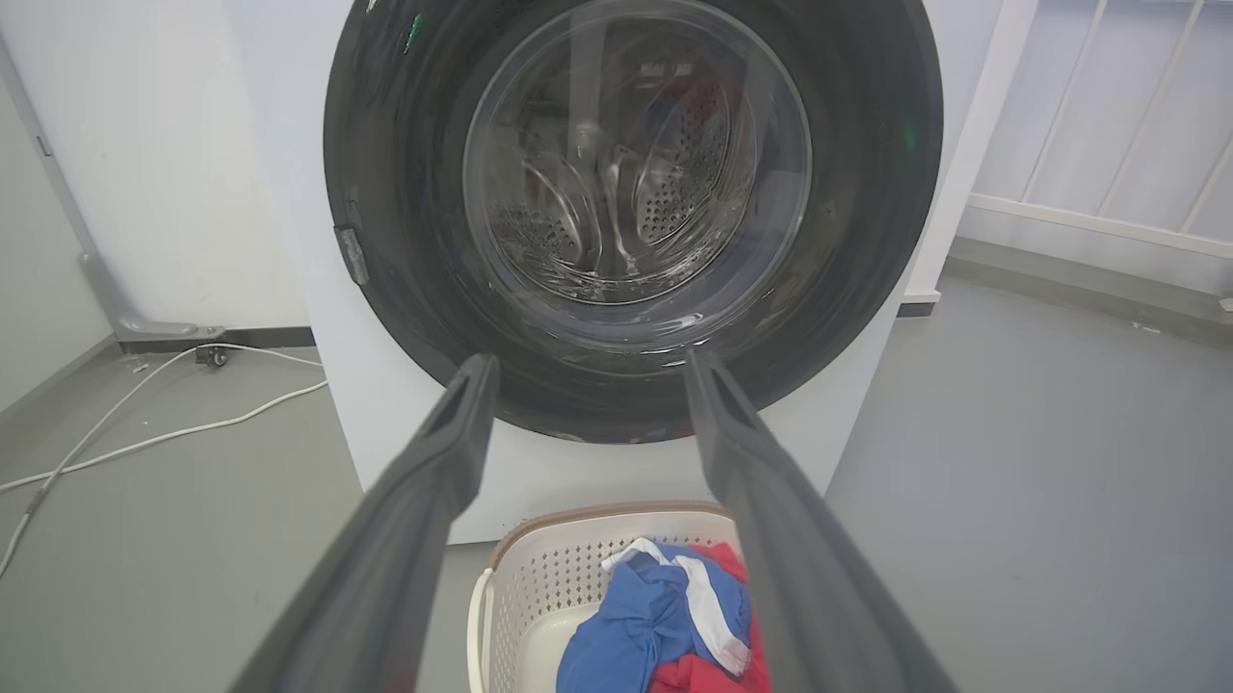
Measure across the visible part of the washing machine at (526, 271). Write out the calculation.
True size ≈ 53.5 cm
Edges: (298, 271), (904, 271)
Apparent size = 904 - 298 = 606 px
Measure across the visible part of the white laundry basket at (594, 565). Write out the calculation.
True size ≈ 26.7 cm
Edges: (467, 659), (682, 501)
Apparent size = √((682 - 467)² + (659 - 501)²) = 267 px
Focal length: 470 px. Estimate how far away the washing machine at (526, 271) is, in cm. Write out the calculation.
Distance from the camera = focal length · true size / apparent size = 470 · 53.5 / 606 = 41.5 cm
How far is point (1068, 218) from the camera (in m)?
1.472
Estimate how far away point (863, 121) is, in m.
0.366
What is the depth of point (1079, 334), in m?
1.183
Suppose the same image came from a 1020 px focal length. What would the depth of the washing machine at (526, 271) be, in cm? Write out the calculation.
Distance from the camera = focal length · true size / apparent size = 1020 · 53.5 / 606 = 90.0 cm
